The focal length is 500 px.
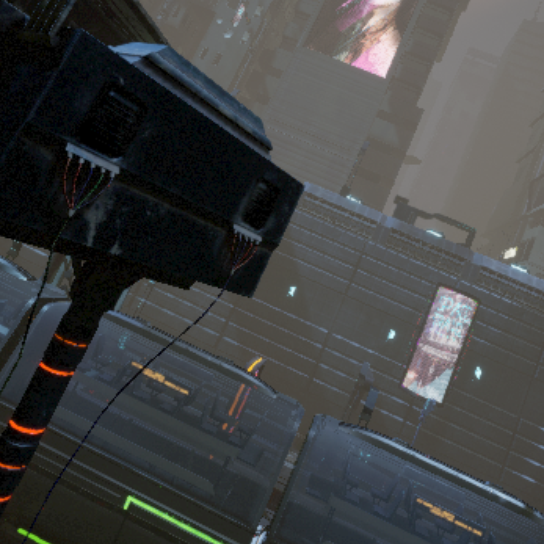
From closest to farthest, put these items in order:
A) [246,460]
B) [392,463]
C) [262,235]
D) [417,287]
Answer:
[262,235] < [246,460] < [392,463] < [417,287]

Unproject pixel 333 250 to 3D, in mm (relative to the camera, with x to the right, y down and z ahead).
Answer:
(3895, -1465, 31363)

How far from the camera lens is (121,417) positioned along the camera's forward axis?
57.0 feet

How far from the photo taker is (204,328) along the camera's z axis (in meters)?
32.4

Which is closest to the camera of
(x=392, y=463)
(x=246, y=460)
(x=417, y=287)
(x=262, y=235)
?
(x=262, y=235)

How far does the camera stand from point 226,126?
4.28 meters

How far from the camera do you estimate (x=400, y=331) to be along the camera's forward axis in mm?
30780

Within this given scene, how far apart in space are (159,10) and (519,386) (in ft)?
148

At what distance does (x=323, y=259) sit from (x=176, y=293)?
937 centimetres

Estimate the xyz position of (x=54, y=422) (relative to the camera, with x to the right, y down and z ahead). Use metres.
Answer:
(-6.42, 4.33, 17.09)

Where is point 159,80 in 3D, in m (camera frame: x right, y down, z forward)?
(-0.84, -1.43, 3.68)

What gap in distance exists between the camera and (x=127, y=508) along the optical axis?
47.9 ft

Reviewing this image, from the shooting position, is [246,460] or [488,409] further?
[488,409]

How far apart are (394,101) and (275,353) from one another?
1076 inches

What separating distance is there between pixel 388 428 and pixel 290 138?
24948mm

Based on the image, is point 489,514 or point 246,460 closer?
point 246,460

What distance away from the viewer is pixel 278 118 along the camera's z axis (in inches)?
1716

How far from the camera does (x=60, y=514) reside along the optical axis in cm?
1496

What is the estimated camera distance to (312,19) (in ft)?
143

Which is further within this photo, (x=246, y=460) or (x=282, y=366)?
(x=282, y=366)

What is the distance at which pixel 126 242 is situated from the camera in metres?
3.87

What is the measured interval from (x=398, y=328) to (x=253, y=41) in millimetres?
31435

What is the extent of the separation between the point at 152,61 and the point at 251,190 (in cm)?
141
